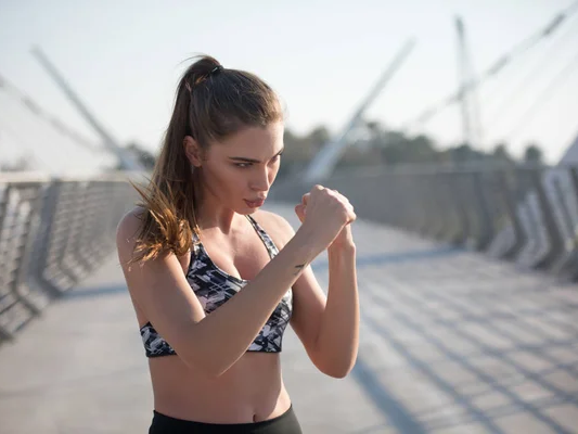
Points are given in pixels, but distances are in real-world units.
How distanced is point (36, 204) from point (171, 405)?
642 cm

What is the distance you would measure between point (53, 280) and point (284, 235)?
812cm

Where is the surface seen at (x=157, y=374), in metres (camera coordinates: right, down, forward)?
(-0.28, 0.34, 2.03)

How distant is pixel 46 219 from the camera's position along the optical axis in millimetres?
9235

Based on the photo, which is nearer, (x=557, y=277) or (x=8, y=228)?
(x=8, y=228)

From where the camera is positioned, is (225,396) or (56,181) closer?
(225,396)

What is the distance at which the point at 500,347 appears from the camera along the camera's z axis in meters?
6.51

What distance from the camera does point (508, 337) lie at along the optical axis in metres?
6.89

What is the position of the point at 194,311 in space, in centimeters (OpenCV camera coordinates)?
(-18, 18, 182)

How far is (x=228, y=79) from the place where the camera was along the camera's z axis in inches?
79.2

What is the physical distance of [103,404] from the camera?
205 inches

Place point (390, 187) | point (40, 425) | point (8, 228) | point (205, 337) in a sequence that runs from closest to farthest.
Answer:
point (205, 337)
point (40, 425)
point (8, 228)
point (390, 187)

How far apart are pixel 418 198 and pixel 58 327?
11.3 meters

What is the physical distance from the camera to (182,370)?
78.3 inches

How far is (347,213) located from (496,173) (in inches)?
448

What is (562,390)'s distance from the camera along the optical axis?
5.24 m

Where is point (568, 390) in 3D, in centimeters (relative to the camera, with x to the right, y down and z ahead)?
(154, 95, 522)

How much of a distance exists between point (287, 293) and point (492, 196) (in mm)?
11764

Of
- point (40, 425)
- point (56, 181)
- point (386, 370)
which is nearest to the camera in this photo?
point (40, 425)

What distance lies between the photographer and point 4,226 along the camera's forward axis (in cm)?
688

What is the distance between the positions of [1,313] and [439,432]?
4162 millimetres

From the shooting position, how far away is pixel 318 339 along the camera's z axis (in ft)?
7.15

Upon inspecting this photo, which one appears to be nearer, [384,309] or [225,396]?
[225,396]
